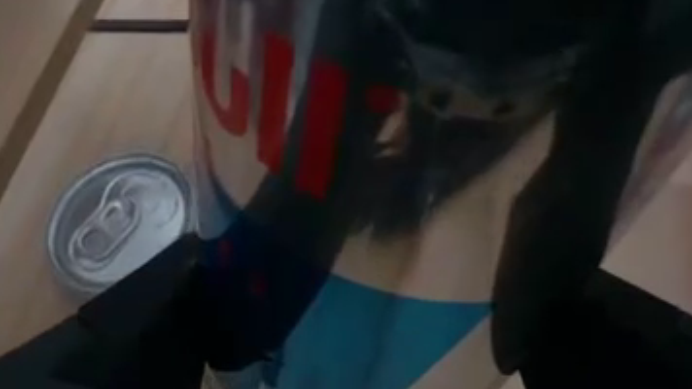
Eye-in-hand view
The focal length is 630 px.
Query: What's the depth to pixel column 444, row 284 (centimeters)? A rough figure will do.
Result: 7
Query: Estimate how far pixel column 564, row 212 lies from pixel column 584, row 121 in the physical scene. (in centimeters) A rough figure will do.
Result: 1
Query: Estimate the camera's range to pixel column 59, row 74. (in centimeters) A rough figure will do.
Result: 23
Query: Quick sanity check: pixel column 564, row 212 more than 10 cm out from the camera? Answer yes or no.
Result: no
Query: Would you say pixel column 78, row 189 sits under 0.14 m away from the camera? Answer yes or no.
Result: no
